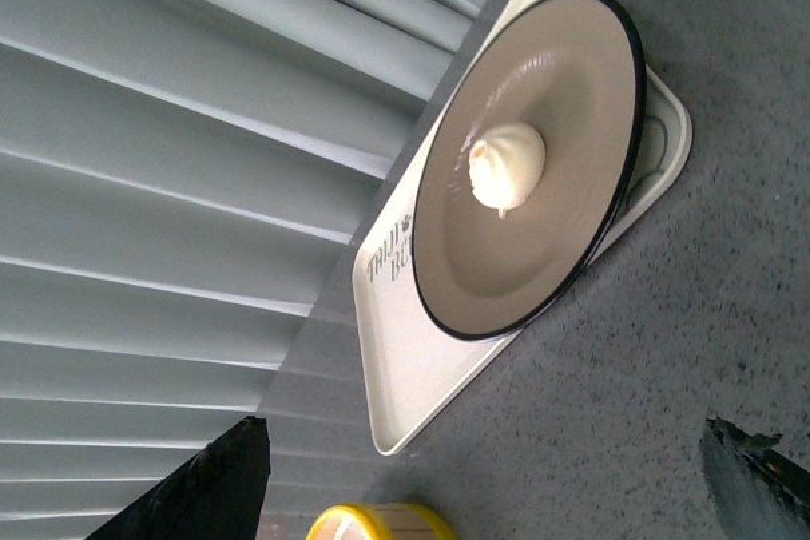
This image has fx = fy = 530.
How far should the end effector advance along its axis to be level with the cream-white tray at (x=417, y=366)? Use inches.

~12.4 in.

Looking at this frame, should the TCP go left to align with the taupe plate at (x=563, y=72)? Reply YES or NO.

NO.

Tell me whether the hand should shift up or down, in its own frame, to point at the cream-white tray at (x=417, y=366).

Down.

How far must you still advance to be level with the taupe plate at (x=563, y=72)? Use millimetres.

~282 mm.

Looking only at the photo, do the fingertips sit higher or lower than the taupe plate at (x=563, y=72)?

Lower.

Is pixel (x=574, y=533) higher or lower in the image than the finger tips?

Lower.

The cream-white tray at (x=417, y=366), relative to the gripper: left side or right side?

Left.

